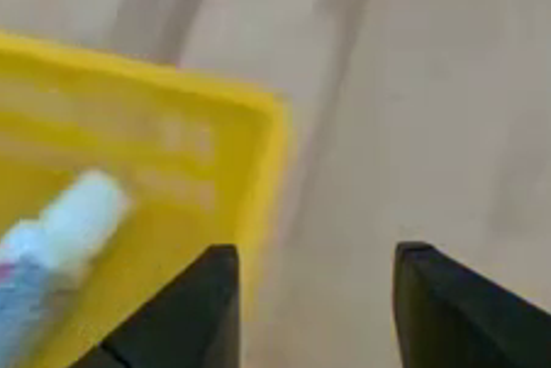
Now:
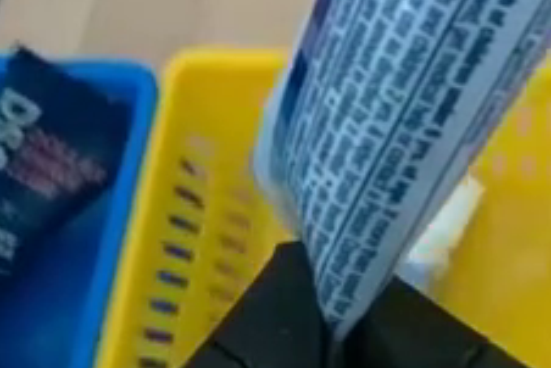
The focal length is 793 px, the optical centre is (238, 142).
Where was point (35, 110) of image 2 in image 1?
out of view
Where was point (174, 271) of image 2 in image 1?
out of view
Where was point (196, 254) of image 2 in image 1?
out of view
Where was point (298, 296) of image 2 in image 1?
on the gripper
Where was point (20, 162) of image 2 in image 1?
out of view
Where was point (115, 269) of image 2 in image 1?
out of view
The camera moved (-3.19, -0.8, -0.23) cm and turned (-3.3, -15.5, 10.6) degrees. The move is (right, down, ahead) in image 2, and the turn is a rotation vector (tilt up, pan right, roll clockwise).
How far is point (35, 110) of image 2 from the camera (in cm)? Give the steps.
Same point in image 1: out of view, so can't triangulate
Depth by eye ~ 20.9 cm
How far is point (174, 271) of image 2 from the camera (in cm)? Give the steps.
Same point in image 1: out of view, so can't triangulate
Depth by eye ~ 19.8 cm
